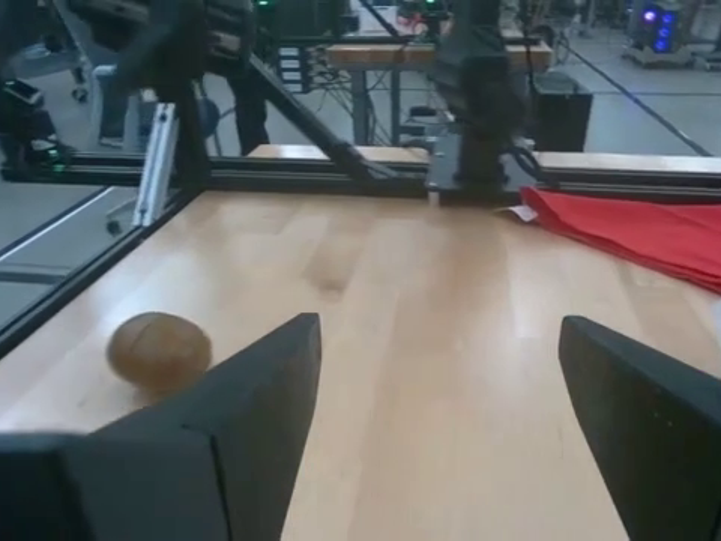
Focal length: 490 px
Is the spot at pixel (364,248) nearer the camera than the spot at pixel (51,232), or is it the reverse? Return JSON.
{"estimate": "spot at pixel (364,248)"}
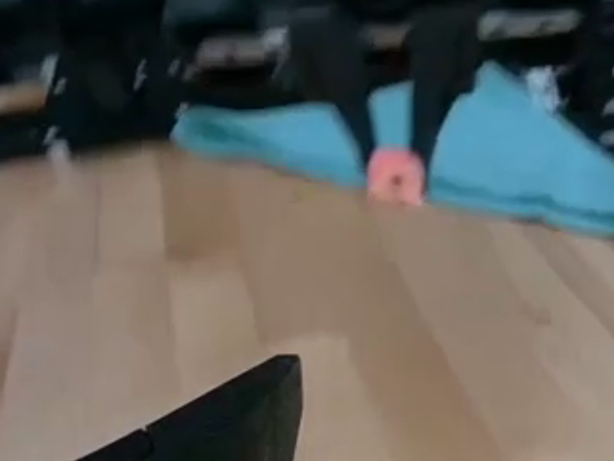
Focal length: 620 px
Is the spot at pixel (79,98) nearer the camera than the spot at pixel (523,383), or is it the reverse? Return JSON.
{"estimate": "spot at pixel (523,383)"}
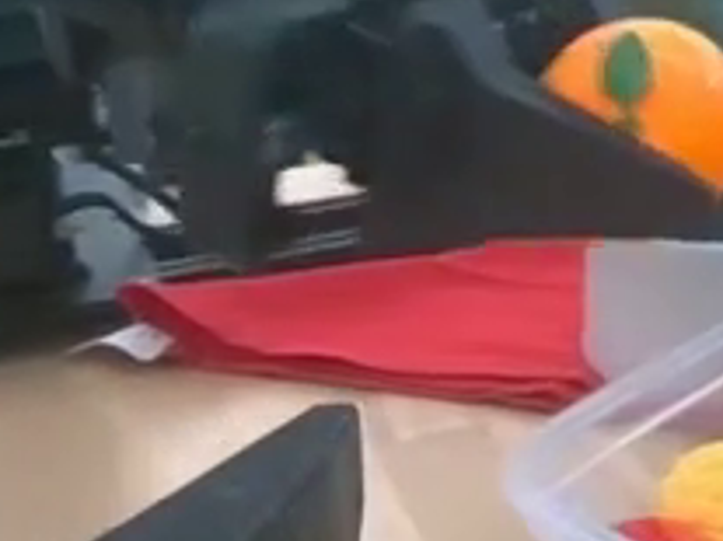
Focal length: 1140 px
Is the spot at pixel (302,57) nearer the camera than the spot at pixel (511,511), or is it the reverse? Return JSON.
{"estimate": "spot at pixel (302,57)"}
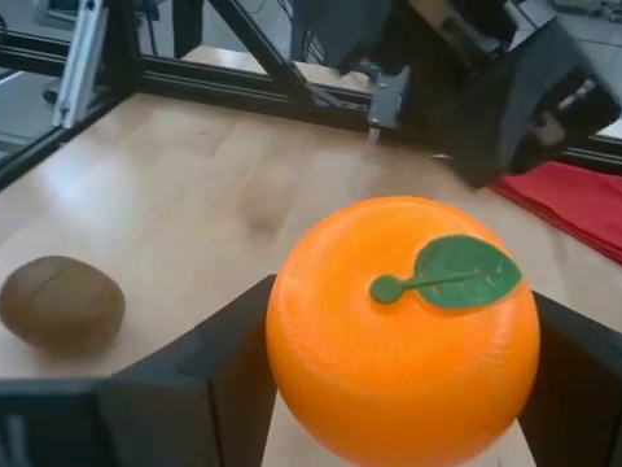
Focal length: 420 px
Is the spot at pixel (434,56) nearer the camera than the spot at pixel (355,27), or is it the reverse? Return JSON.
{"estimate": "spot at pixel (355,27)"}
